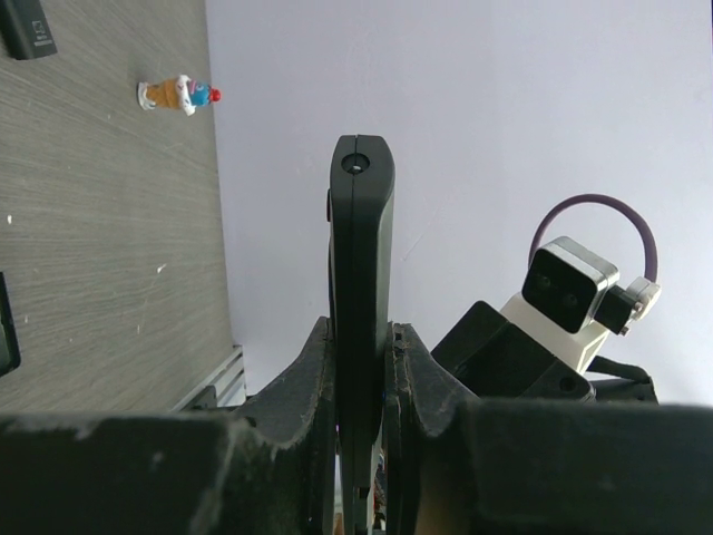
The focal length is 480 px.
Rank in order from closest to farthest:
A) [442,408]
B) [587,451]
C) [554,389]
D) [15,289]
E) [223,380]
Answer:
[587,451], [442,408], [554,389], [15,289], [223,380]

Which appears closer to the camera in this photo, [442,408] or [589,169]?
[442,408]

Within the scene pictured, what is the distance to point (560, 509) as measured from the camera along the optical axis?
3.0cm

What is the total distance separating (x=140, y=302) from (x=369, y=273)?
0.43 metres

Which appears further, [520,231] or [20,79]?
[520,231]

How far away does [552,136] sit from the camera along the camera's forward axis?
2.808ft

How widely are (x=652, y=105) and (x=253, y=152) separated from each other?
28.84 inches

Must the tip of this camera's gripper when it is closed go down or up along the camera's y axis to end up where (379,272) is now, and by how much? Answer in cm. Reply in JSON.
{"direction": "up", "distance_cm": 1.8}

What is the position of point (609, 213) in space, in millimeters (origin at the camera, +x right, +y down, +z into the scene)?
(468, -100, 863)

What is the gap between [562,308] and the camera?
0.27 m

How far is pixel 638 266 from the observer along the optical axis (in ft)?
2.86

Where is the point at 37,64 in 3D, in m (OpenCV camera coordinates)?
(-0.218, -0.139, 0.336)

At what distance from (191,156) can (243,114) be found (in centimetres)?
20.8

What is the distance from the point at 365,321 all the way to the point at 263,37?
852mm

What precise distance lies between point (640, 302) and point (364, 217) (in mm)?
221

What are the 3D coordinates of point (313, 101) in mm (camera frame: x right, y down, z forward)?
(-73, -288, 841)

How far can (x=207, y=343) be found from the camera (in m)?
0.68

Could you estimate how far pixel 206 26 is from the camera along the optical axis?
0.79m

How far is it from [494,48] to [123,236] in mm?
709

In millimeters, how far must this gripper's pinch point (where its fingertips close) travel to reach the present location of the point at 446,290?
730

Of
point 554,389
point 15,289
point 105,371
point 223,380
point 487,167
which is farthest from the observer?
point 487,167

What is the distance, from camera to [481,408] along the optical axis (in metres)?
0.04

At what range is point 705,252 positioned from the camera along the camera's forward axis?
0.88 m

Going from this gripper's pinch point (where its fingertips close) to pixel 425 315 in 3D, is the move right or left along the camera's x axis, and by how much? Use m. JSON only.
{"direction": "right", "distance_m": 0.121}

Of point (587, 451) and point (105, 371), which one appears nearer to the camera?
point (587, 451)

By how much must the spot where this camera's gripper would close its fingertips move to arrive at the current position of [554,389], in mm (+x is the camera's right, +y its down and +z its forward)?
(97, 43, 90)

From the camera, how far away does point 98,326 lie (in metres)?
0.39
